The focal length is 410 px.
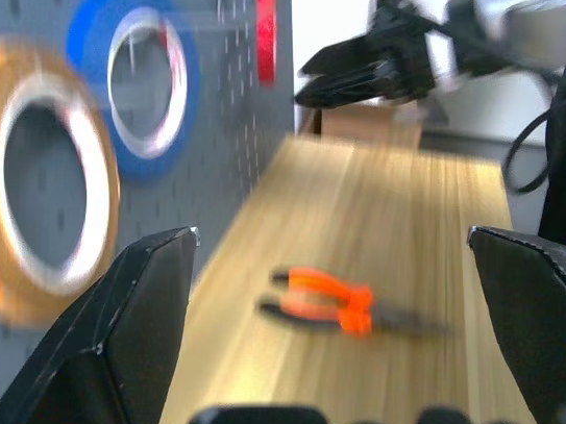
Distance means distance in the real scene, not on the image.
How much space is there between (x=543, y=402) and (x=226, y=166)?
34.8 centimetres

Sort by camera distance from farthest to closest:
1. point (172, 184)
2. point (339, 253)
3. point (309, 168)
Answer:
point (309, 168) → point (339, 253) → point (172, 184)

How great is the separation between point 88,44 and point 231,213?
245 millimetres

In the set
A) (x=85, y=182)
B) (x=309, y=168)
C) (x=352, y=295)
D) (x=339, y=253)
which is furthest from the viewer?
(x=309, y=168)

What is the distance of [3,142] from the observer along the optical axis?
0.138m

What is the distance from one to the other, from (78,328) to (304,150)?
490mm

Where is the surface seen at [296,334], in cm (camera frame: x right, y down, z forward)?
(1.1, 9.8, 32.7)

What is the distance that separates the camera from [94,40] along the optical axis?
203mm

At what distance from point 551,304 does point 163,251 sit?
0.244 feet

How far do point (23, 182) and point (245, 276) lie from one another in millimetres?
226

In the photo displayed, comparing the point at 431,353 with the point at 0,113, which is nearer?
the point at 0,113

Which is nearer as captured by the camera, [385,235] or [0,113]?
[0,113]

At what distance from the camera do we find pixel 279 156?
1.746ft

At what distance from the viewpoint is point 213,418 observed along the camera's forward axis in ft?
0.157

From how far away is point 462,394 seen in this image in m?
0.286

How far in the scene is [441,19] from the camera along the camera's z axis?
0.260 m

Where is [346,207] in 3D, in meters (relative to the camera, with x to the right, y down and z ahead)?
(0.070, -0.005, 0.449)

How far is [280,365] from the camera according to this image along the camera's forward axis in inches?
12.10

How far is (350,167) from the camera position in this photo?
1.673ft

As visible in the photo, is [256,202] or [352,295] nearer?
[352,295]

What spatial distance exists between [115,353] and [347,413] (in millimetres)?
256

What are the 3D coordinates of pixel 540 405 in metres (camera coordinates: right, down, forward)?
(0.049, 0.037, 0.076)

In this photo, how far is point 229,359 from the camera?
0.311 m
